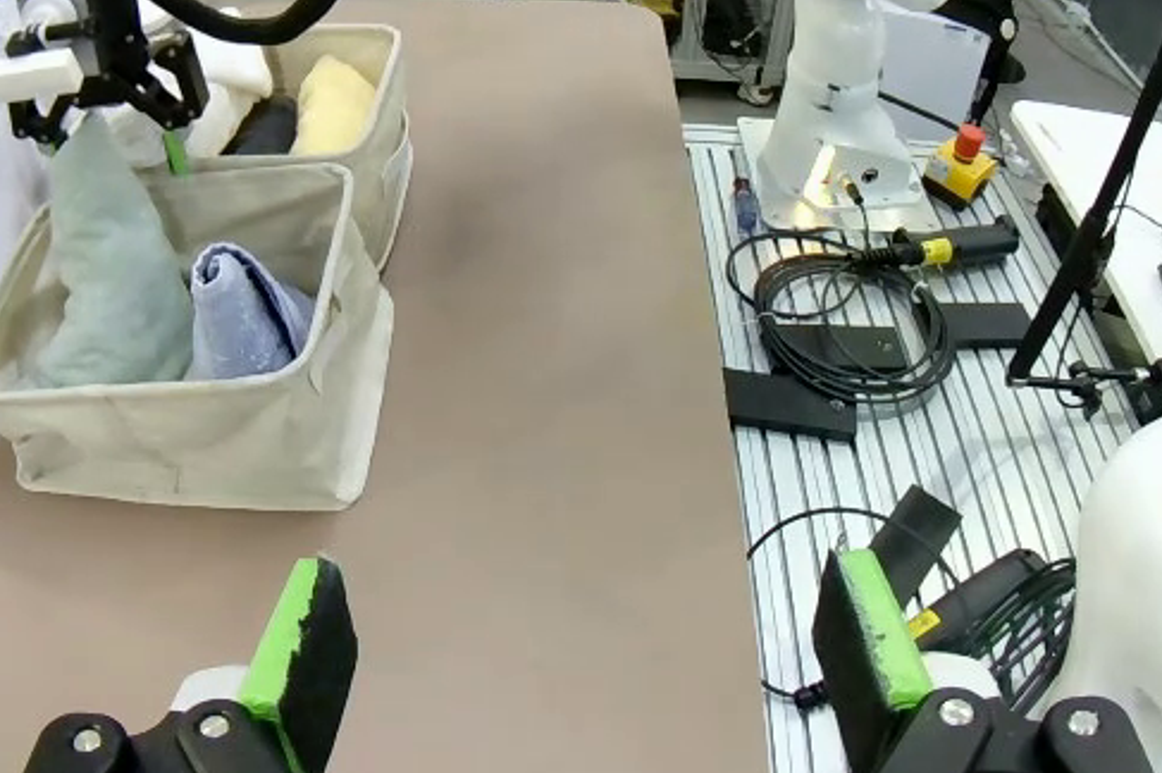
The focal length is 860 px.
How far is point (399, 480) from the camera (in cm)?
59.5
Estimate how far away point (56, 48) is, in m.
0.419
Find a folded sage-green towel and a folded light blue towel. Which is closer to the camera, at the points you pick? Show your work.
Folded sage-green towel: pixel (113, 273), depth ≈ 55.7 cm
Folded light blue towel: pixel (251, 304), depth ≈ 46.7 cm
Depths: 46.7 < 55.7
Answer: folded light blue towel
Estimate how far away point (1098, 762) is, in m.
0.079
